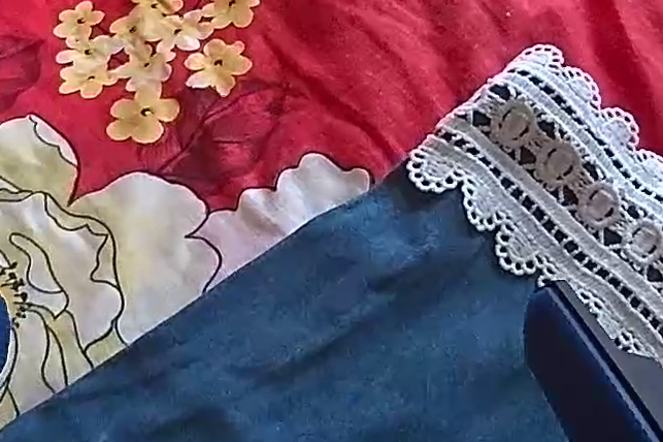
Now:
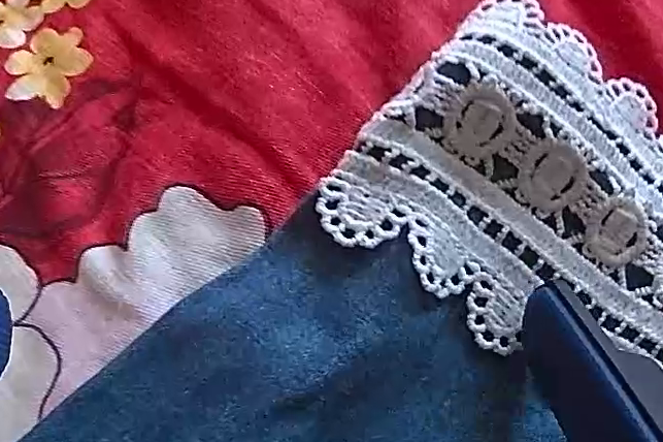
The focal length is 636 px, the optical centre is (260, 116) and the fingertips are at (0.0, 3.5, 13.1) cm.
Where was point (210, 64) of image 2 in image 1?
[340, 76]
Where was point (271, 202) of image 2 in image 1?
[375, 167]
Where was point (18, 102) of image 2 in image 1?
[194, 89]
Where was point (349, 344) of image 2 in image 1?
[419, 248]
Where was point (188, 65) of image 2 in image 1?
[324, 75]
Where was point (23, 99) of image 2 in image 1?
[198, 87]
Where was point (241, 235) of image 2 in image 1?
[354, 186]
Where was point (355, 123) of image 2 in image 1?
[434, 121]
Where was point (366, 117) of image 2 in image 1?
[442, 117]
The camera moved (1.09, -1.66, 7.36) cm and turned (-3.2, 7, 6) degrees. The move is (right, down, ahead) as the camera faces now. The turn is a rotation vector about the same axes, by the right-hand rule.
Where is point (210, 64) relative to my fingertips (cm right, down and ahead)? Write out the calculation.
In image 1: (340, 76)
Lens distortion: small
Without the rotation = (340, 76) rotated by (3.2, -7, -6) degrees = (256, 37)
Shift in x = 256 - 210 = 46 px
Pixels from centre = 256 - 260 = -4 px
Depth = (focal length * move right - pixels from centre * move ahead) / shift = (636 * 1.09 - (-4) * 7.36) / 46 = (693.24 - (-29.44)) / 46 = 722.68 / 46 = 15.7 cm
Right of the camera = (x - centre x) * depth / focal length = (210 - 260) * 15.7 / 636 = -1.2 cm
Down from the camera = (y - centre y) * depth / focal length = (64 - 116) * 15.7 / 636 = -1.3 cm
From the fingertips = (right, down, depth) - fingertips = (-1.2, -1.3, 15.7) - (0.0, 3.5, 13.1) = (-1.2, -4.8, 2.6) cm
Between the fingers? no
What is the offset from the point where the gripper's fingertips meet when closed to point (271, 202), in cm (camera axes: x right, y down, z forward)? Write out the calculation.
In image 1: (375, 167)
Lens distortion: small
Without the rotation = (375, 167) rotated by (3.2, -7, -6) degrees = (299, 123)
Shift in y = 123 - 202 = -79 px
Pixels from centre = 123 - 116 = 7 px
Depth = (focal length * move down - pixels from centre * move ahead) / shift = (636 * (-1.66) - 7 * 7.36) / (-79) = (-1055.76 - 51.52) / (-79) = -1107.28 / (-79) = 14.0 cm
Right of the camera = (x - centre x) * depth / focal length = (271 - 260) * 14.0 / 636 = 0.2 cm
Down from the camera = (y - centre y) * depth / focal length = (202 - 116) * 14.0 / 636 = 1.9 cm
From the fingertips = (right, down, depth) - fingertips = (0.2, 1.9, 14.0) - (0.0, 3.5, 13.1) = (0.2, -1.6, 0.9) cm
Between the fingers? maybe
